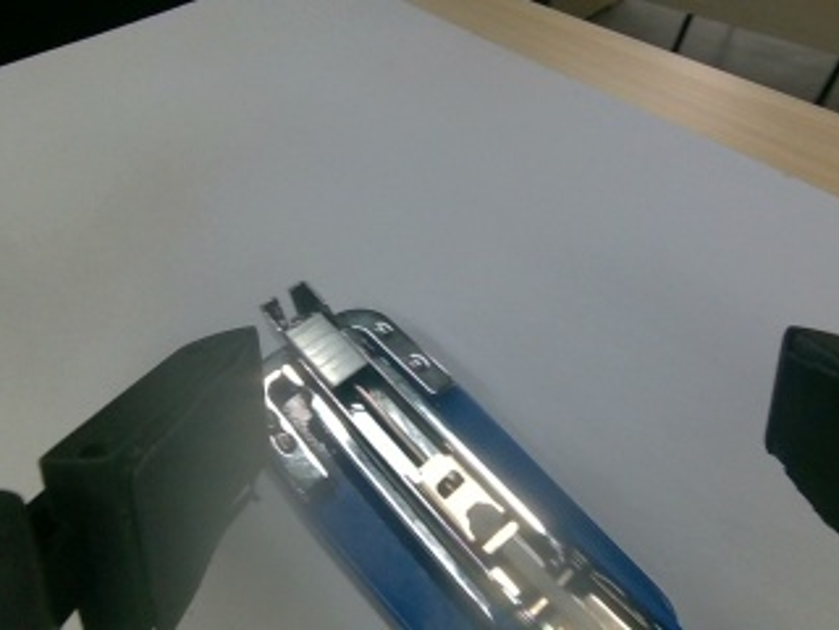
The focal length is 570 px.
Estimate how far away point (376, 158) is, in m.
0.268
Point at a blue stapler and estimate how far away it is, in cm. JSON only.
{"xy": [473, 549], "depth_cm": 12.2}
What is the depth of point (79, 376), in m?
0.195
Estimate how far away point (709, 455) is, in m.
0.164
